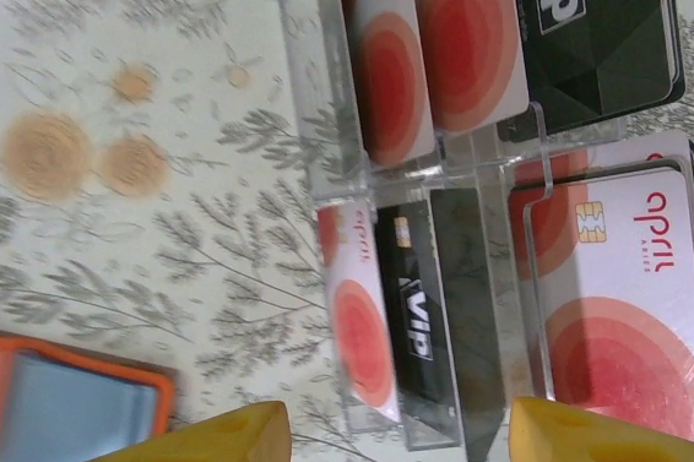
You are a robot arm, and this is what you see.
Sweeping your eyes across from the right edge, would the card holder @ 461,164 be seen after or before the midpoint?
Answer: Before.
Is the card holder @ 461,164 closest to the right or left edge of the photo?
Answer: Right.
